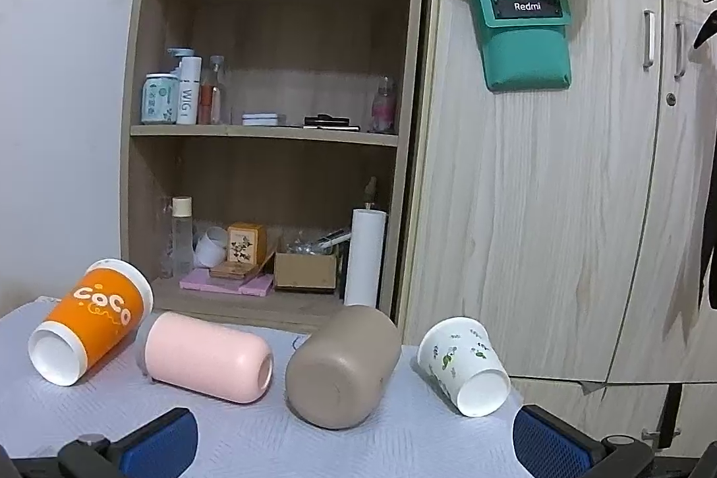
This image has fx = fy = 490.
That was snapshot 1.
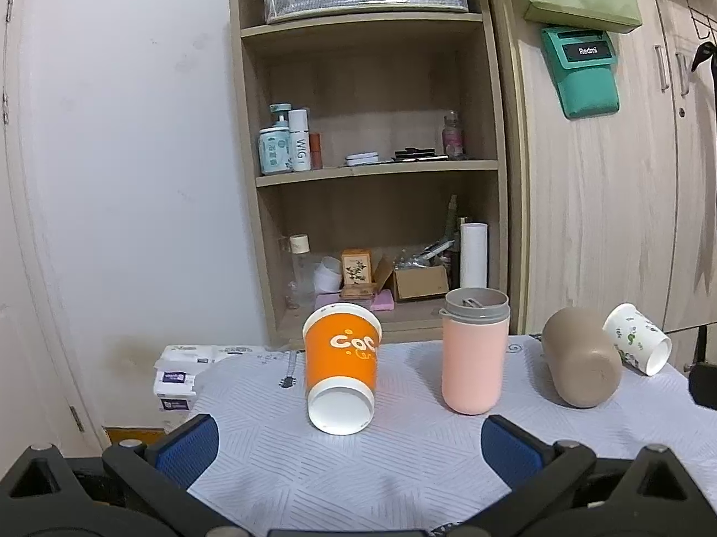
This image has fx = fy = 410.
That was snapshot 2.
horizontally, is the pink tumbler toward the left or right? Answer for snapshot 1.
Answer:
Left.
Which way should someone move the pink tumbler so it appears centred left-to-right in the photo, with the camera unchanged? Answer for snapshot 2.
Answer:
Left.
